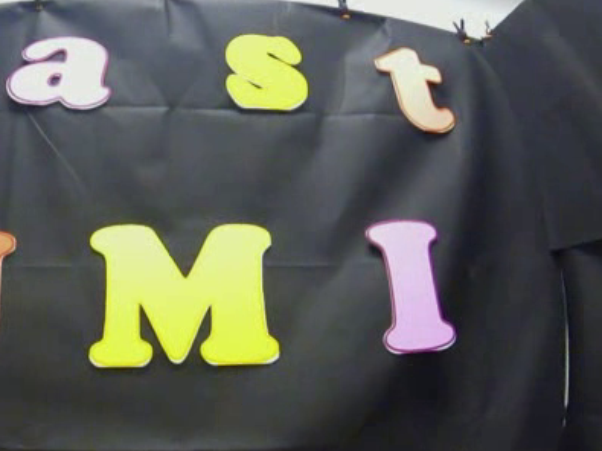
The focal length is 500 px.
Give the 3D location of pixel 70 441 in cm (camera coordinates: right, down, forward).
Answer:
(-37.0, 41.1, 67.1)

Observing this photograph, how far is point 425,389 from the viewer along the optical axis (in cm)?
91.8

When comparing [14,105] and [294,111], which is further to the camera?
[294,111]

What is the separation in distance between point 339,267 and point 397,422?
35.8 centimetres

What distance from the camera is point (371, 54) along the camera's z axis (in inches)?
48.73

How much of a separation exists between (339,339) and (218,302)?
240mm

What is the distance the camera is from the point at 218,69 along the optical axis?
1.053 m

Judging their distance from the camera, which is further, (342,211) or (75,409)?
(342,211)

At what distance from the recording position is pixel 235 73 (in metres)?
1.063

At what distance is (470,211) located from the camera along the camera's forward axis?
1100mm

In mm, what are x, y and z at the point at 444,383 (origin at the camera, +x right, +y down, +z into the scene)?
(316, 336, 933)

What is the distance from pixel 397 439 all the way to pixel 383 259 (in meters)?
0.397

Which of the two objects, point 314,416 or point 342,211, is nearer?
point 314,416

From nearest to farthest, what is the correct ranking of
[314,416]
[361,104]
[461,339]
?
1. [314,416]
2. [461,339]
3. [361,104]

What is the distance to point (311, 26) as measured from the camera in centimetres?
121.2

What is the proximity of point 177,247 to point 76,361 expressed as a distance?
11.87 inches

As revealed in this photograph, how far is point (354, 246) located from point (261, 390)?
0.374 m

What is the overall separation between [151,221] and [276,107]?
420mm

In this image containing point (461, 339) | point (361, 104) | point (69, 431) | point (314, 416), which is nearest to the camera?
point (69, 431)

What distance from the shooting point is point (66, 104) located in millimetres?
903

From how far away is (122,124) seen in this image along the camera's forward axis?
92.6 cm

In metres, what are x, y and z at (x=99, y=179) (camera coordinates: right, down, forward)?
(-0.372, -0.110, 0.869)

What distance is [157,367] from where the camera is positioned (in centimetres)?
77.8
